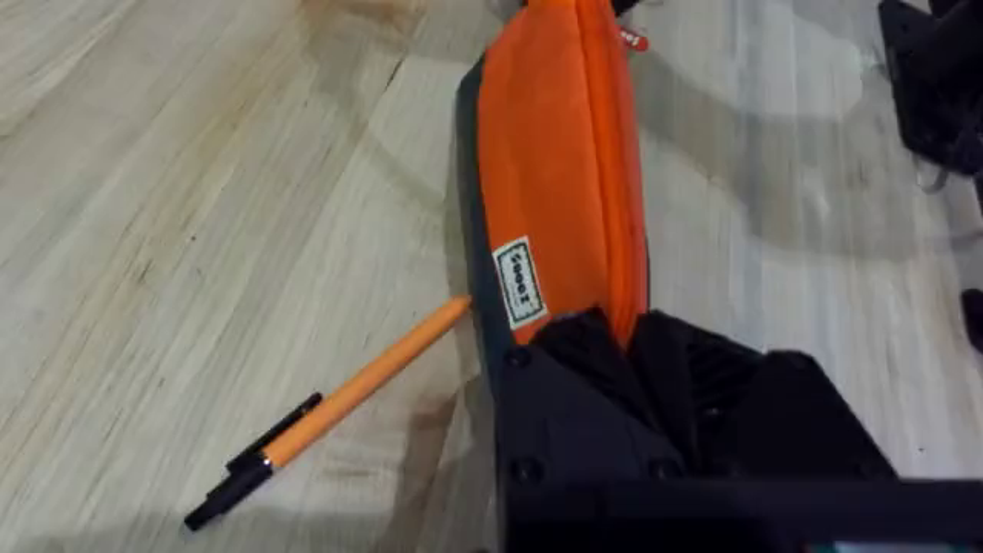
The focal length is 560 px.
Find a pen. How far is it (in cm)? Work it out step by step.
Pixel: (312, 420)
Opposite edges: (185, 521), (465, 296)
Size in pixels = √((465 − 185)² + (521 − 296)²) = 359 px
True size ≈ 14.3 cm
Distance from the camera = focal length × true size ÷ size in pixels = 560 × 14.3 ÷ 359 = 22.3 cm
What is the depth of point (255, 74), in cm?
30.1
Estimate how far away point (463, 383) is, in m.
0.257
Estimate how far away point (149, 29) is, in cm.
29.4
